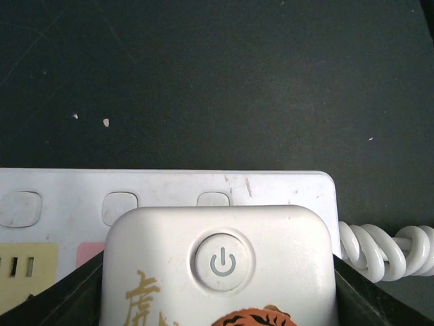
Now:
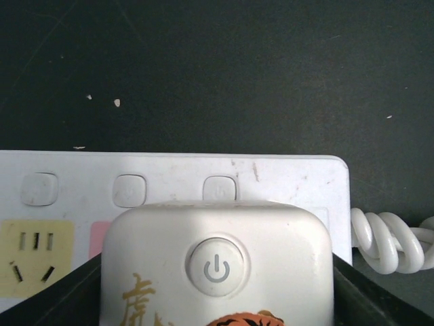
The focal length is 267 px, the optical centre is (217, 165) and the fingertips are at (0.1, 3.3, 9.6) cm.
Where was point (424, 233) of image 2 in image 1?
[403, 242]
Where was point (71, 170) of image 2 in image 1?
[57, 188]
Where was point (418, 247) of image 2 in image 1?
[400, 254]
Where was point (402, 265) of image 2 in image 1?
[387, 273]
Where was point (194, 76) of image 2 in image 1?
[186, 96]
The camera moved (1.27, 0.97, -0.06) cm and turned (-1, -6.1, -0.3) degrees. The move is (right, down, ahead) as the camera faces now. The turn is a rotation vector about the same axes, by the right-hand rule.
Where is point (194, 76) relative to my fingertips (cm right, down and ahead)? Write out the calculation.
Same point in image 1: (186, 96)
Lens distortion: small
Corrected for the turn = (186, 96) rotated by (1, 6.1, 0.3) degrees = (215, 91)
Parallax in x = 215 - 194 = 21 px
Pixels from centre = 215 - 217 = -2 px
Depth = (focal length * move right - pixels from centre * move ahead) / parallax = (267 * 1.27 - (-2) * (-0.06)) / 21 = (339.09 - 0.12) / 21 = 338.97 / 21 = 16.1 cm
Right of the camera = (x - centre x) * depth / focal length = (194 - 217) * 16.1 / 267 = -1.4 cm
Down from the camera = (y - centre y) * depth / focal length = (76 - 165) * 16.1 / 267 = -5.4 cm
Offset = (right, down, depth) - fingertips = (-1.4, -5.4, 16.1) - (0.1, 3.3, 9.6) = (-1.5, -8.7, 6.5) cm
Between the fingers? no
